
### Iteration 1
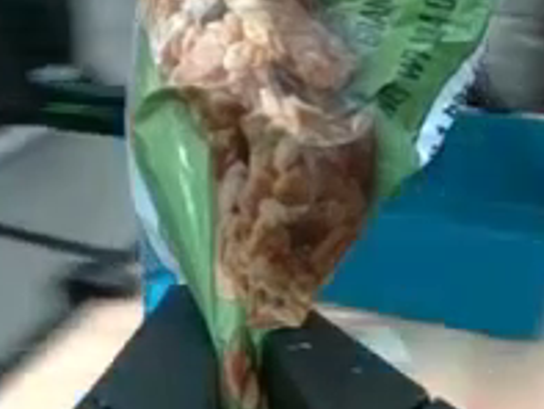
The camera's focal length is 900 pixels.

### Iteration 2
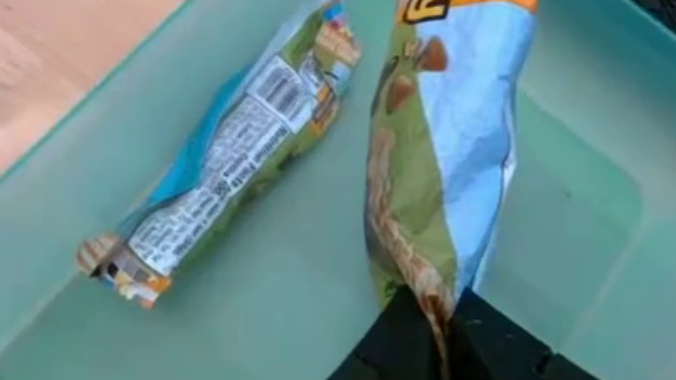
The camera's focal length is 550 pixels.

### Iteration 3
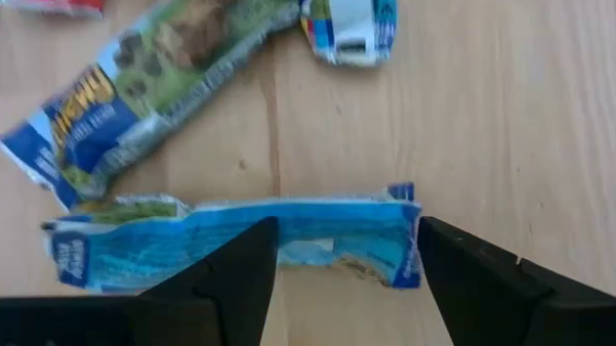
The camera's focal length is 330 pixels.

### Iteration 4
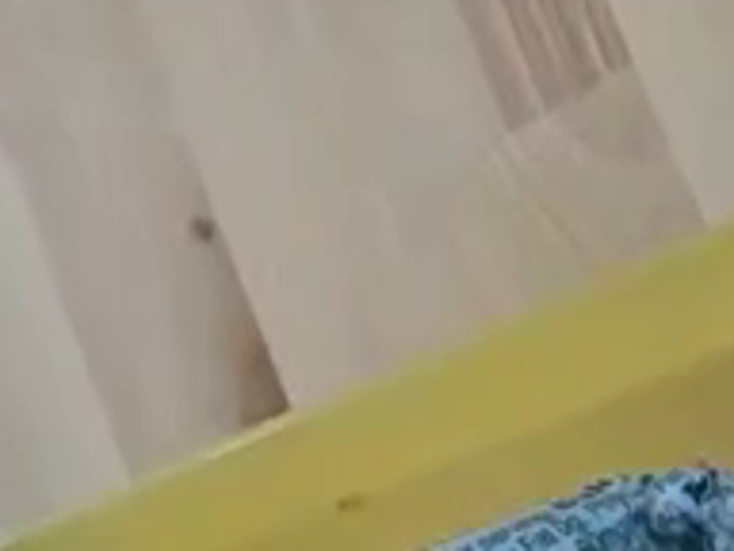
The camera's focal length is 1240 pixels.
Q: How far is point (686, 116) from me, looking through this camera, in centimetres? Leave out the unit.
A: 20.4
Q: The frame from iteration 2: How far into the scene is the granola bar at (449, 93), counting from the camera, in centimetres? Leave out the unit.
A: 9.8
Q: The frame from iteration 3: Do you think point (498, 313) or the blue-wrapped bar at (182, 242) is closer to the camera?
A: point (498, 313)
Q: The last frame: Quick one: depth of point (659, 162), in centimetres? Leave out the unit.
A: 20.7
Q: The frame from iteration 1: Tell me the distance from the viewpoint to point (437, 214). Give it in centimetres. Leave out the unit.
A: 67.2
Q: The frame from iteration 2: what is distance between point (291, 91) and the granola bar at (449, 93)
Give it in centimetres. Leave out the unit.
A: 12.3
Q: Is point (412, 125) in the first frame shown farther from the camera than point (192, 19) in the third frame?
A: nope
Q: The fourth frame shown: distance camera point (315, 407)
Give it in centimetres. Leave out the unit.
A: 25.3
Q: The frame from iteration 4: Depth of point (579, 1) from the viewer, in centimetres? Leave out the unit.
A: 21.6
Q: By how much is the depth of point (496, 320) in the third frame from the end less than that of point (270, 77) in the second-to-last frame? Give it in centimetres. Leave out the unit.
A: 5.3
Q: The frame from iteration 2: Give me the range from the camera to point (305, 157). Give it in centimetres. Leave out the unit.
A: 22.5
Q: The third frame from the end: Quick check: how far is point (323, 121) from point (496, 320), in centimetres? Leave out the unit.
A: 15.0
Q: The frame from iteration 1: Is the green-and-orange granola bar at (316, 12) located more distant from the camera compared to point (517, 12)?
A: nope
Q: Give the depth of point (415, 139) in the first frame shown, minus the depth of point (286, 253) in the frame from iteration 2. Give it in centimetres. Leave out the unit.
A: -11.4
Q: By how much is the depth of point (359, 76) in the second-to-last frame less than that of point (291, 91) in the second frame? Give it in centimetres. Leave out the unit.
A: 7.9
